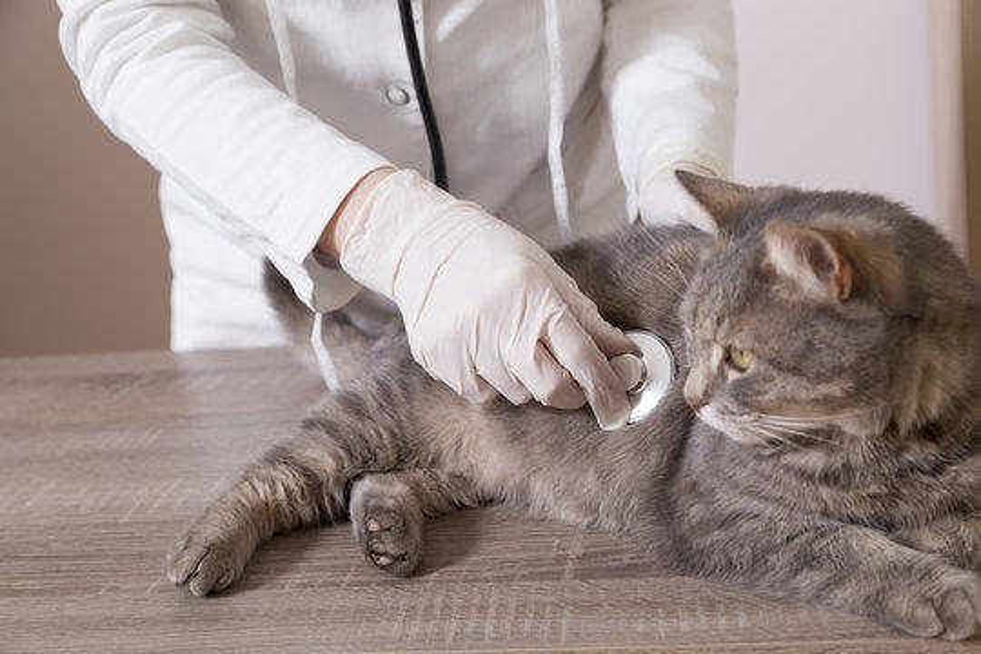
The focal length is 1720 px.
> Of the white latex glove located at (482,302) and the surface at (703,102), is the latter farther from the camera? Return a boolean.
True
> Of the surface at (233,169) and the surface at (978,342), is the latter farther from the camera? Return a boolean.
False
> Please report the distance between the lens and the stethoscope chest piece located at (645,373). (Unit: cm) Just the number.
86.3
